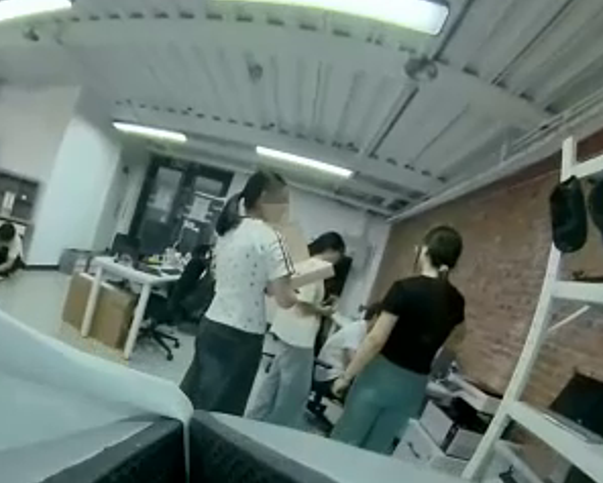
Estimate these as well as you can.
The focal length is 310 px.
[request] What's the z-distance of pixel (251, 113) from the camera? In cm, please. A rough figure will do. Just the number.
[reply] 362
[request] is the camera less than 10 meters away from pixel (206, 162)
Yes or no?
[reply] yes
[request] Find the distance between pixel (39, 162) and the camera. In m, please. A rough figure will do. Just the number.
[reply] 3.07
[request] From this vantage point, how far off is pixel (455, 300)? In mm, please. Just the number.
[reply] 1459
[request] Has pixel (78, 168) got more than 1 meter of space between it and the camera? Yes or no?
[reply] yes
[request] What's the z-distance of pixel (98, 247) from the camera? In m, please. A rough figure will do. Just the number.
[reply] 4.49
